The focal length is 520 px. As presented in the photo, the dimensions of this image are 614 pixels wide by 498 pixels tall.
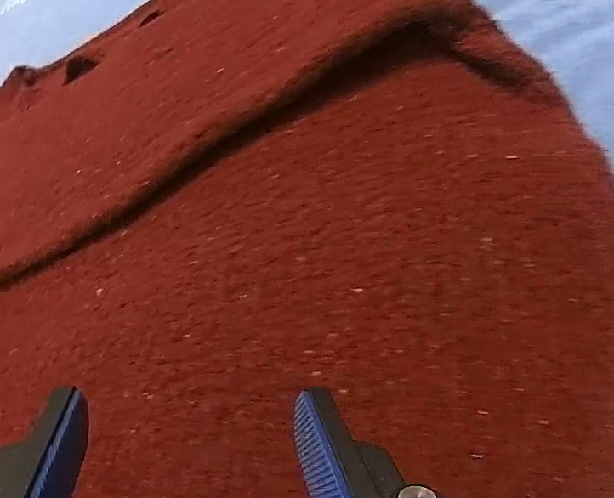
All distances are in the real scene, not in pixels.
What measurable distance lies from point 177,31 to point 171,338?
20.0 cm

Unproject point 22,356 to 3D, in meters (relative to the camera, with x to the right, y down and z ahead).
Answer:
(-0.144, 0.056, 0.237)

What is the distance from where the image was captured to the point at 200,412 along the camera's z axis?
0.614 ft

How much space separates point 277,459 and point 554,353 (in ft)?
0.320

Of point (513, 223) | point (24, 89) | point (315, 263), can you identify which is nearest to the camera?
point (513, 223)

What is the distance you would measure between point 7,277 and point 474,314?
0.250 m

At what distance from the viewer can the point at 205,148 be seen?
0.799ft

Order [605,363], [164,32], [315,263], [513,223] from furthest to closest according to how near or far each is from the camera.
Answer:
1. [164,32]
2. [315,263]
3. [513,223]
4. [605,363]

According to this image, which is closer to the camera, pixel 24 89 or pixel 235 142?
pixel 235 142

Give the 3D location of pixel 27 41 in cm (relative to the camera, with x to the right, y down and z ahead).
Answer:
(-29.5, -23.3, 48.4)

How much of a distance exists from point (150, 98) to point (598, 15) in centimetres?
24.8

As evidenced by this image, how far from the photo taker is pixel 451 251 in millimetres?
175

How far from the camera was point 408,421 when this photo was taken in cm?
15.8

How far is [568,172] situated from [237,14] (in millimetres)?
209

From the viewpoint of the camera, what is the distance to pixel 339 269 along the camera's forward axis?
191mm

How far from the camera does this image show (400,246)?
18.4cm

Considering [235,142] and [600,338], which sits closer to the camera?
[600,338]

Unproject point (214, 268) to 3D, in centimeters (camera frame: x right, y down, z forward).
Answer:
(-3.8, 0.8, 21.4)

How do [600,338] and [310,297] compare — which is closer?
[600,338]

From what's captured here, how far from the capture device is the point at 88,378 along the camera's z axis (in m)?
0.214

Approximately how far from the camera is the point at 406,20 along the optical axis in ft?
0.702

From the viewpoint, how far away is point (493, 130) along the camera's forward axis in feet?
0.612

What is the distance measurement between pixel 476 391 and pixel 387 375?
30mm
